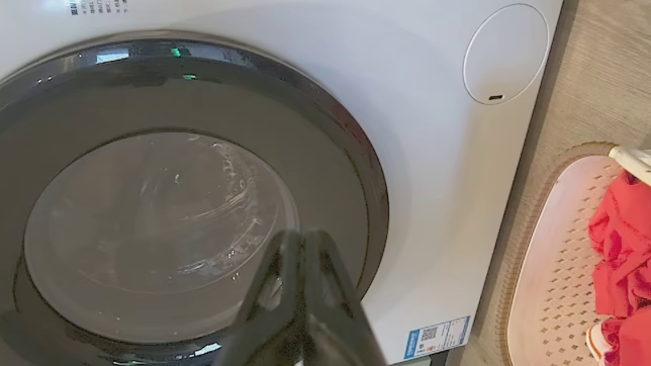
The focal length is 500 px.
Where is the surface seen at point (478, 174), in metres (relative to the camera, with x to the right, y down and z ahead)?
(0.190, -0.011, 0.636)

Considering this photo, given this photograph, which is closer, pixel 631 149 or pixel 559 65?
pixel 631 149

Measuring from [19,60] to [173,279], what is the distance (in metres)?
0.305

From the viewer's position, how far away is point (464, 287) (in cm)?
74.8

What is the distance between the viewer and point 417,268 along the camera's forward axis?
0.691 m

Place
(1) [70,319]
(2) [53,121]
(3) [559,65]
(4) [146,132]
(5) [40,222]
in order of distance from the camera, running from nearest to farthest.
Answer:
(2) [53,121] < (4) [146,132] < (5) [40,222] < (1) [70,319] < (3) [559,65]

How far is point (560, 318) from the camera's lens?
53.8 cm

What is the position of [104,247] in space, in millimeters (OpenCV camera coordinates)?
(-244, 71, 539)

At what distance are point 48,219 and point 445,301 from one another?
1.781ft

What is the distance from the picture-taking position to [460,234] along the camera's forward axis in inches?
26.92

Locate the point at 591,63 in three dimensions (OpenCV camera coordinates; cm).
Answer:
(29.5, -13.4, 56.3)

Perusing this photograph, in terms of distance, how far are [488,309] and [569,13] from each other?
1.499 ft

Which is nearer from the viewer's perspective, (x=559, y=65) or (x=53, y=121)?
(x=53, y=121)

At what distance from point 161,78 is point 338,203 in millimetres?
236

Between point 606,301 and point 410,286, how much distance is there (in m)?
0.262

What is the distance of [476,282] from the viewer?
29.53 inches

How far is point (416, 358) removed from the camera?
2.705 feet

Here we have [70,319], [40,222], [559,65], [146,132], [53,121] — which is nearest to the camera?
[53,121]

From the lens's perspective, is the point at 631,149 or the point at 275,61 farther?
the point at 275,61

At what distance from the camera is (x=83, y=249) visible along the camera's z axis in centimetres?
52.8

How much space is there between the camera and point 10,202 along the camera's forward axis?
44.2 cm

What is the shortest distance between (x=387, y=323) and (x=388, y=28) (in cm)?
42.8

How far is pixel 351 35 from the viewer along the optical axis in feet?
1.586
